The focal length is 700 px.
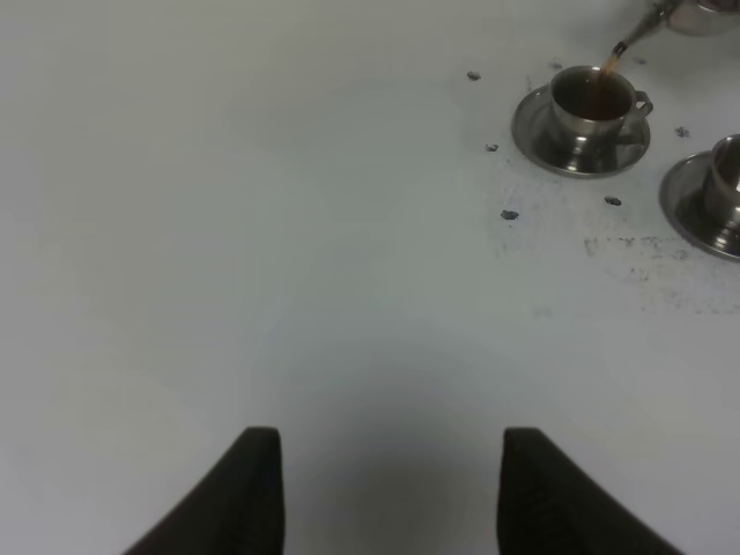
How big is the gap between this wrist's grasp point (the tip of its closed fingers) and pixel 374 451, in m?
0.265

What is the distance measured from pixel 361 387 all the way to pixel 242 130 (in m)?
0.224

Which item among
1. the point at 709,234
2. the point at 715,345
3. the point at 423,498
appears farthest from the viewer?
the point at 709,234

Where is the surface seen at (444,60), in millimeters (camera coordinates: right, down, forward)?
(54, -176, 559)

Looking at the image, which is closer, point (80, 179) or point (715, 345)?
point (715, 345)

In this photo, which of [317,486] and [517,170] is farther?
[517,170]

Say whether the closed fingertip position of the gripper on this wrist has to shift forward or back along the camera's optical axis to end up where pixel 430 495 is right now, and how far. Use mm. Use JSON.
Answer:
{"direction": "forward", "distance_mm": 245}

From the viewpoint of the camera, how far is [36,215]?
469 mm

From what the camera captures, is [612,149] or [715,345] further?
[612,149]

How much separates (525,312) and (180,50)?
0.346 m

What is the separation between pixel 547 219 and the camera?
1.550 feet

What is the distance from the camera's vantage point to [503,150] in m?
0.506

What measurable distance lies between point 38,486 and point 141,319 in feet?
0.349

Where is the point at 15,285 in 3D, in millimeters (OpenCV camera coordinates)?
(-223, 2, 439)

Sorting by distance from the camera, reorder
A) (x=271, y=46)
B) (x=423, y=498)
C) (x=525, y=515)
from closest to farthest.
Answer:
(x=525, y=515)
(x=423, y=498)
(x=271, y=46)

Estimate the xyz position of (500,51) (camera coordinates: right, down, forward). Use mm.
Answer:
(99, -185, 566)

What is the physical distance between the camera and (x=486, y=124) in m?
0.521

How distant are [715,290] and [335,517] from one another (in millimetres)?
271

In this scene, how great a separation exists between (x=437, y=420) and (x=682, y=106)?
1.048 ft

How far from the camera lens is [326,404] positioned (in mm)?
396

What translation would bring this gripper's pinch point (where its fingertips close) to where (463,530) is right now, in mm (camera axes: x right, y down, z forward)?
(41, 96, 235)

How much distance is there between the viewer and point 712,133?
20.35 inches

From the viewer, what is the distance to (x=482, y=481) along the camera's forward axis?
37.3cm

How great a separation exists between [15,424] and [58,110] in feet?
0.816

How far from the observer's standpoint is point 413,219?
471 millimetres

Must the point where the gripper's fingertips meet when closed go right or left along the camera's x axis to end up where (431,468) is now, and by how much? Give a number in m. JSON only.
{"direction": "right", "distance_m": 0.026}

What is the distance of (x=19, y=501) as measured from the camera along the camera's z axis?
0.365m
